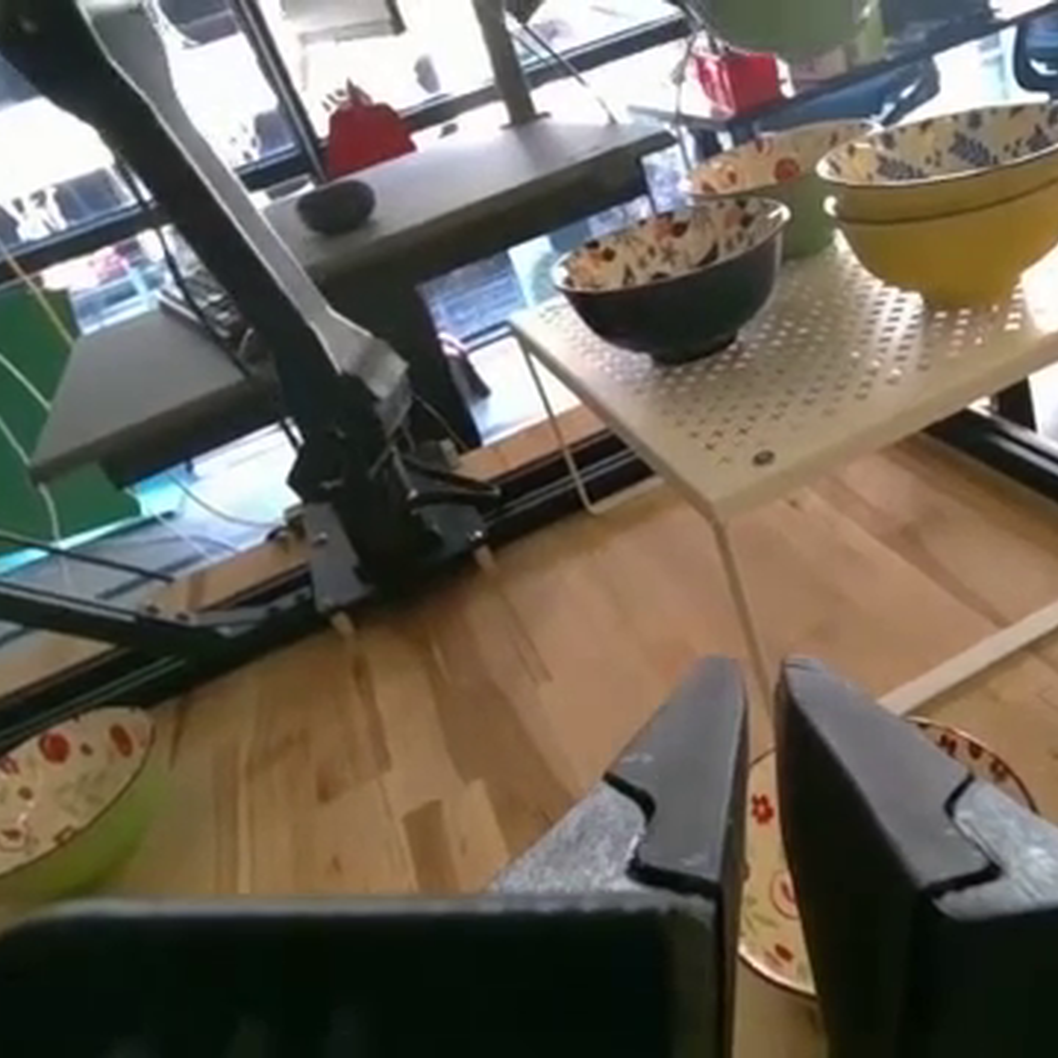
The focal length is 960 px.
Is a gripper opening of 6 cm wide enough to fit around the mini bowl located at (668,280)?
no
which way does the mini bowl located at (668,280) need to move to get to the glossy round yellow-patterned bowl located at (956,260)? left or right?
right
